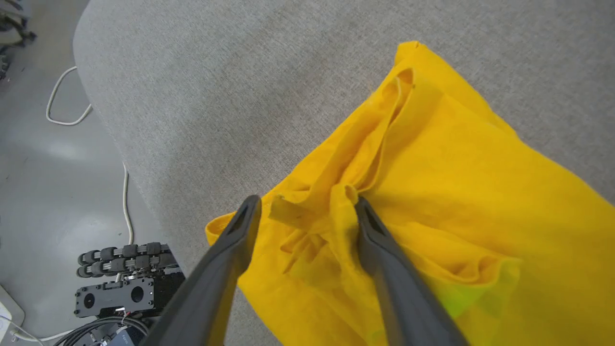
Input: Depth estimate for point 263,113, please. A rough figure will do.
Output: approx. 0.16 m
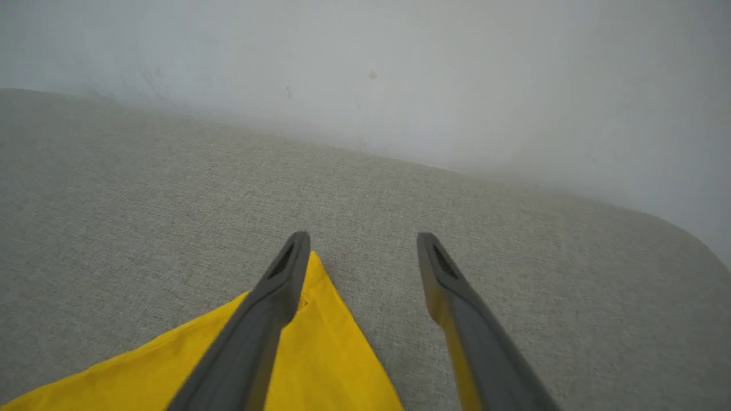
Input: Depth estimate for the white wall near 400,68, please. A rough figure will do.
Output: approx. 0.35 m
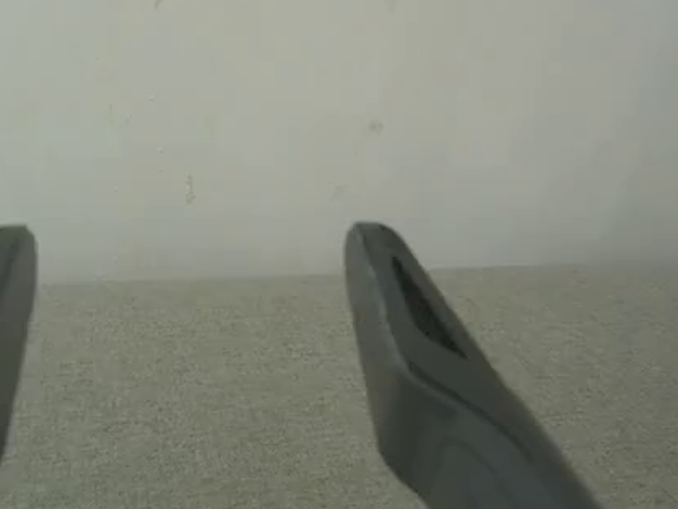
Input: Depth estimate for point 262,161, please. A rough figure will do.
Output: approx. 0.53 m
